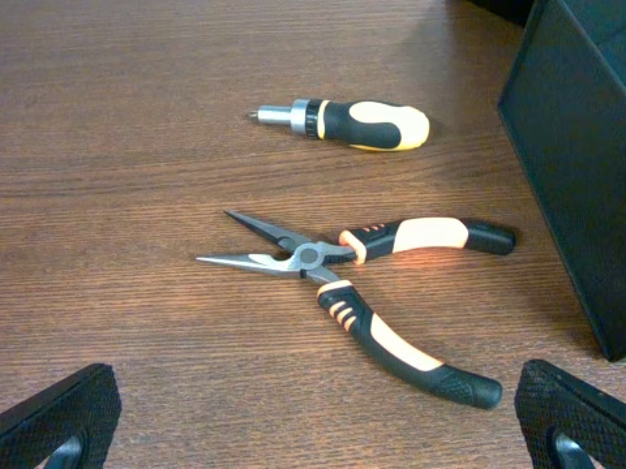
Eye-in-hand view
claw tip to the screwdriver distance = 188 mm.
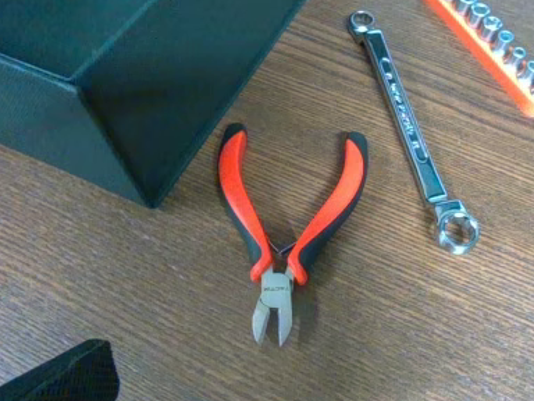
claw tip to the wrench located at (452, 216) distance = 128 mm.
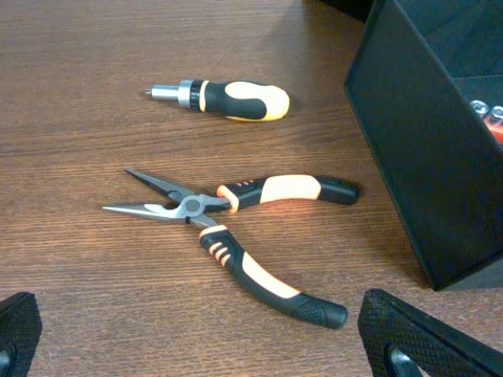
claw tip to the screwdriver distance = 188 mm.
